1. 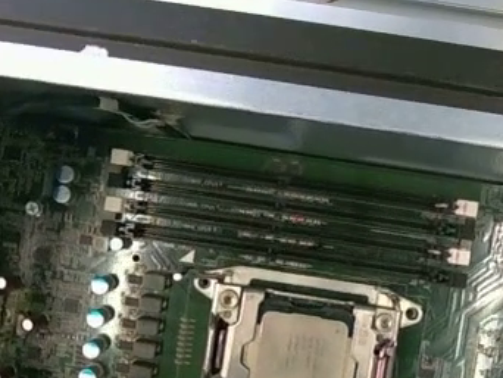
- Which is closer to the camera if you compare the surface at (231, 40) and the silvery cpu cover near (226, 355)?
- The surface at (231, 40)
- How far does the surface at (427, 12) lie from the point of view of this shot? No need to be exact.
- Approximately 29 cm
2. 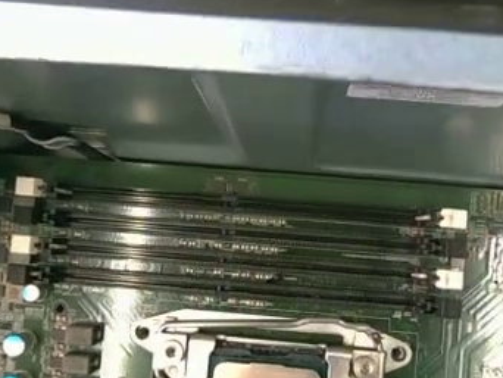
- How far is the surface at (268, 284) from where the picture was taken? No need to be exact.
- Approximately 21 cm
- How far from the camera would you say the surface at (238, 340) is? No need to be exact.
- Approximately 21 cm
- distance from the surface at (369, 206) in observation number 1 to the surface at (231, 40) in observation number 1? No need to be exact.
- Approximately 16 cm
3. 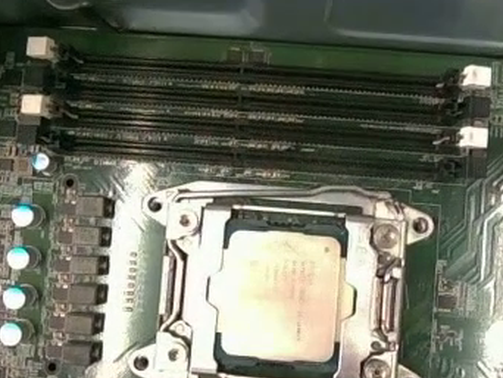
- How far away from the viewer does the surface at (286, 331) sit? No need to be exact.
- Approximately 19 cm
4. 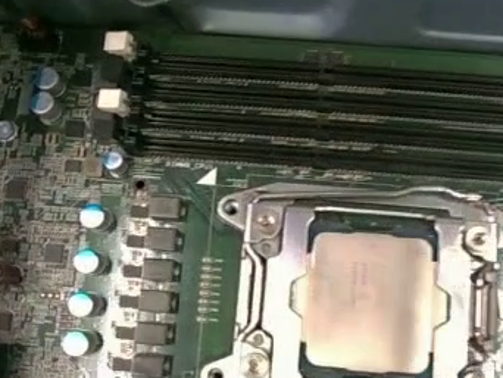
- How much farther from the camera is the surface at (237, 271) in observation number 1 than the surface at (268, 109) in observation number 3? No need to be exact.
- 5 cm
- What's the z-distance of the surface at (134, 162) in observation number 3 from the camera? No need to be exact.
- Approximately 21 cm
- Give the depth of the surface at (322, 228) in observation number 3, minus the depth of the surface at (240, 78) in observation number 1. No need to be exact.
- 9 cm
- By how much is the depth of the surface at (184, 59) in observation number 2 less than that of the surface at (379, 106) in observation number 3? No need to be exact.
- 14 cm
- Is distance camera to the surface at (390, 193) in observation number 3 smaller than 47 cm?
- Yes
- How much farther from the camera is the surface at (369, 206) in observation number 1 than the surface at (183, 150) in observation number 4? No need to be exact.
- 6 cm
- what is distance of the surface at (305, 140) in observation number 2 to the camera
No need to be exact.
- Approximately 16 cm
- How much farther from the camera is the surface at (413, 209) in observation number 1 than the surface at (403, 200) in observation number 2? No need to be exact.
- 4 cm
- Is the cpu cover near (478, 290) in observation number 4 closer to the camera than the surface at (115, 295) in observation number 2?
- Yes
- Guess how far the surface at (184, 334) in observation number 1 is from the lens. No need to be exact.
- Approximately 26 cm
